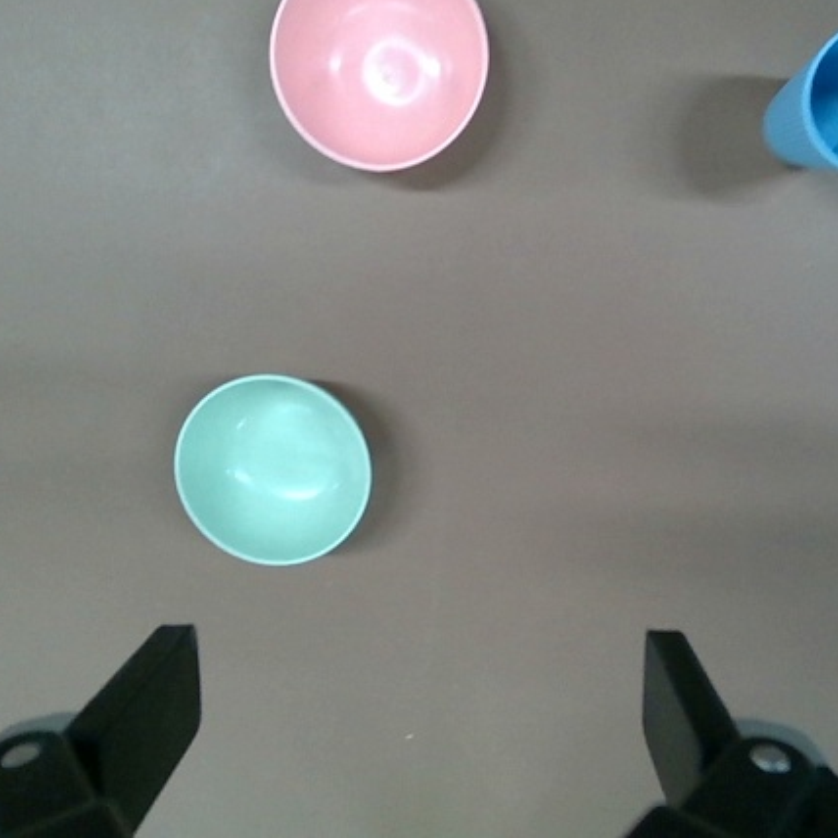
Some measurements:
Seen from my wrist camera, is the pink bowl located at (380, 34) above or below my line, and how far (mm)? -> up: 243
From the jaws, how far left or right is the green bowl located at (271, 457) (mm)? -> left: 141
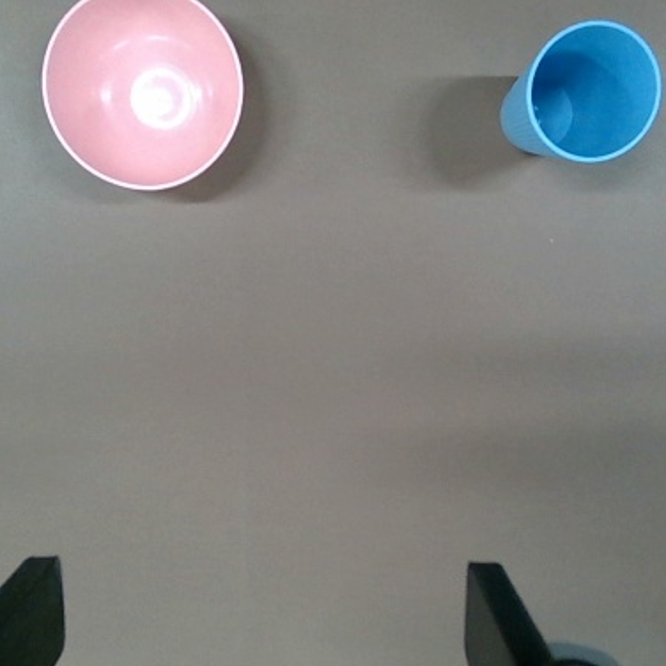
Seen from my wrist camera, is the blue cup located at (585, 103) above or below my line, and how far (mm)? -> up: 182
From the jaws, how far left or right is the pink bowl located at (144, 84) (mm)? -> left: 112
